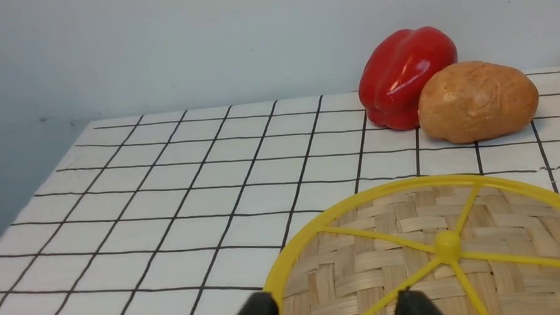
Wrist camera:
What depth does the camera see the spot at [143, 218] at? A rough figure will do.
18 in
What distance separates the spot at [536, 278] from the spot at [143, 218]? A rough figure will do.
12 in
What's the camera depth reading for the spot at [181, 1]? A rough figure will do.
22 in
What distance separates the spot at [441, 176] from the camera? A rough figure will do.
16 in
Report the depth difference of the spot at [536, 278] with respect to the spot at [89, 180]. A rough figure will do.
-9 in
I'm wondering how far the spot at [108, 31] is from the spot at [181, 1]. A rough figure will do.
3 in
